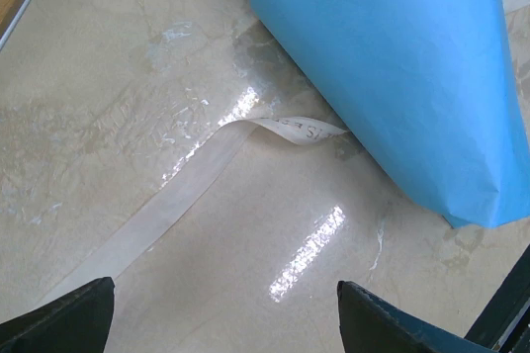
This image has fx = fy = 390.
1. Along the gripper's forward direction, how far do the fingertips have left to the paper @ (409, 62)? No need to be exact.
13 centimeters
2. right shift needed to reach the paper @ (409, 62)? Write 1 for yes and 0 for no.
1
